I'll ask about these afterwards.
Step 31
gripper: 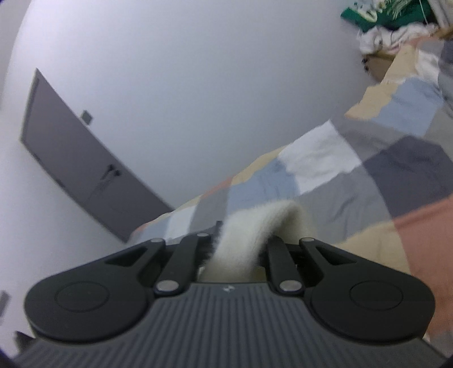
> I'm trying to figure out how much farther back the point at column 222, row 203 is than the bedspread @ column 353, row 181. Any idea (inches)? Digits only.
12.0
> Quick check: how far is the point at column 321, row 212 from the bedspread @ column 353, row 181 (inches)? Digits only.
3.9
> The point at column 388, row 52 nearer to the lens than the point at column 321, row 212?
no
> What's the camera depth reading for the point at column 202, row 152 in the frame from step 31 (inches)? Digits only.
48.9
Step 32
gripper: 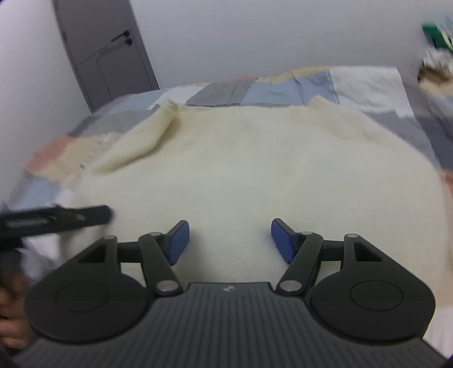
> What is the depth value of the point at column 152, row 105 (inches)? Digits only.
24.6
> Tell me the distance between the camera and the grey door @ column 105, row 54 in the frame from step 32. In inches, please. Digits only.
42.7
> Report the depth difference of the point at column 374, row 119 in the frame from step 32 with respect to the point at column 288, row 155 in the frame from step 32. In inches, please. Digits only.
3.7
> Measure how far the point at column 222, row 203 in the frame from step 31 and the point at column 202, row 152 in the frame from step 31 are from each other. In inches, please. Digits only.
24.0
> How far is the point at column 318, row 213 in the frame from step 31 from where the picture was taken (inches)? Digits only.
16.5
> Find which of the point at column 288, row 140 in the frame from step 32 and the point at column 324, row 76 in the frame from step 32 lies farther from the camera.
point at column 324, row 76 in the frame from step 32
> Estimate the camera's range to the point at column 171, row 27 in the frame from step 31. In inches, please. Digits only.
32.7
